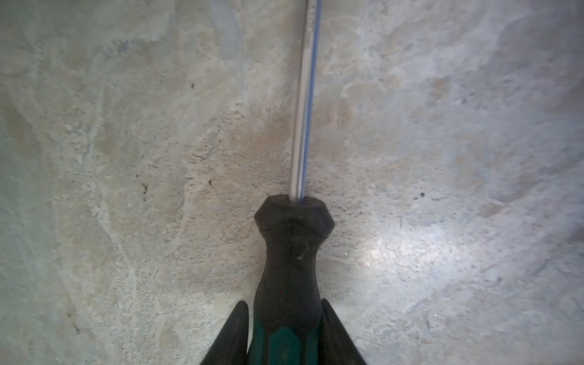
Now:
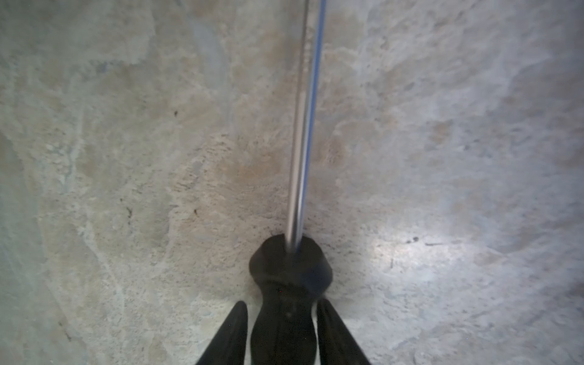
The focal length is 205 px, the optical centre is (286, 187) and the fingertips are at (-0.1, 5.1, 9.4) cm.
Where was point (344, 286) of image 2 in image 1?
[355, 250]
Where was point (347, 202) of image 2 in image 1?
[356, 162]
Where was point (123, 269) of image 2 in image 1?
[136, 249]
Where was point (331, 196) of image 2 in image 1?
[341, 158]
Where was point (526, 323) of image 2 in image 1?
[533, 274]
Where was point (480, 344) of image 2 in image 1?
[491, 300]
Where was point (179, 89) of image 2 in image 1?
[196, 62]
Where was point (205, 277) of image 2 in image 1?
[219, 251]
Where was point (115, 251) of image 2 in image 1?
[129, 230]
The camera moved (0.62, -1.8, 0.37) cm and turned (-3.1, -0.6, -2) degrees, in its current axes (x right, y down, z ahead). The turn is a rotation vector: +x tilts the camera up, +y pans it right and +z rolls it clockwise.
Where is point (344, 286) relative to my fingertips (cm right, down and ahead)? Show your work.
Match in image 1: (355, 250)
Lens distortion: small
With the camera's turn undone = (355, 250) rotated by (3.1, 0.6, 2) degrees = (354, 241)
Shift in y = 241 - 286 = -45 px
Pixels from centre = 241 - 187 = 54 px
Depth = (focal length * move down - pixels from centre * move ahead) / shift = (205 * (-1.8) - 54 * 0.37) / (-45) = (-369 - 19.98) / (-45) = -388.98 / (-45) = 8.6 cm
Right of the camera ≈ 2.5 cm
Down from the camera ≈ 3.9 cm
From the fingertips = (right, down, depth) - fingertips = (2.5, 3.9, 8.6) - (-0.1, 5.1, 9.4) = (2.6, -1.2, -0.8) cm
Between the fingers? maybe
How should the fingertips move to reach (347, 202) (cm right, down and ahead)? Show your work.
Match in image 1: (356, 162)
Lens distortion: small
With the camera's turn undone = (356, 162) rotated by (3.1, 0.6, 2) degrees = (360, 153)
Shift in y = 153 - 202 = -49 px
Pixels from centre = 153 - 187 = -34 px
Depth = (focal length * move down - pixels from centre * move ahead) / shift = (205 * (-1.8) - (-34) * 0.37) / (-49) = (-369 - (-12.58)) / (-49) = -356.42 / (-49) = 7.3 cm
Right of the camera = (x - centre x) * depth / focal length = (347 - 286) * 7.3 / 205 = 2.2 cm
Down from the camera = (y - centre y) * depth / focal length = (202 - 187) * 7.3 / 205 = 0.5 cm
From the fingertips = (right, down, depth) - fingertips = (2.2, 0.5, 7.3) - (-0.1, 5.1, 9.4) = (2.3, -4.6, -2.1) cm
Between the fingers? no
